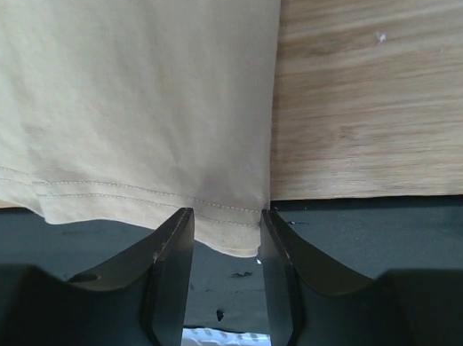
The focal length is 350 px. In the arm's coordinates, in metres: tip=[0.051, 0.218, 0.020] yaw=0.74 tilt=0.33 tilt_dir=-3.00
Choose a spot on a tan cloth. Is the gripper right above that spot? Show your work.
Tan cloth: at (109, 89)
Spot straight below the gripper: (229, 211)
Error right in the picture ~ -0.049 m
Error up in the picture ~ 0.050 m
Picture right, in the arm's axes = (cos(yaw), sin(yaw)) = (cos(0.74), sin(0.74)) = (0.738, 0.674)
Picture up, in the arm's axes = (-sin(yaw), cos(yaw)) = (-0.674, 0.738)
Move = error right * picture right + error up * picture up = -0.049 * (0.738, 0.674) + 0.050 * (-0.674, 0.738) = (-0.070, 0.004) m
Target = tip + move = (0.051, 0.218) + (-0.070, 0.004) = (-0.019, 0.222) m
Distance to move = sqrt((-0.070)**2 + 0.004**2) = 0.070 m
Lined up (within 0.02 m)? 0.070 >= 0.02, so no
